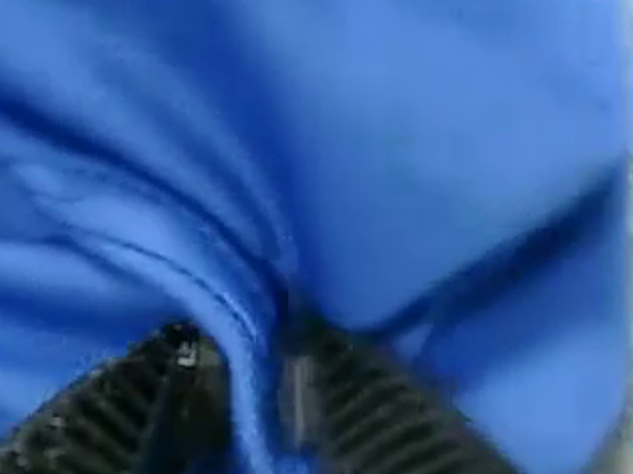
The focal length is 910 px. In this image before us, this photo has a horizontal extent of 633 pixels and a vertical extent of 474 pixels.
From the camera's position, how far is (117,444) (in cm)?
10.1

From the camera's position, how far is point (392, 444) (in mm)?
102

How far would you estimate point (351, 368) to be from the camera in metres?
0.12

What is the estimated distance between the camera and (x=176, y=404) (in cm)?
11.5

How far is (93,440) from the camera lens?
0.10 meters
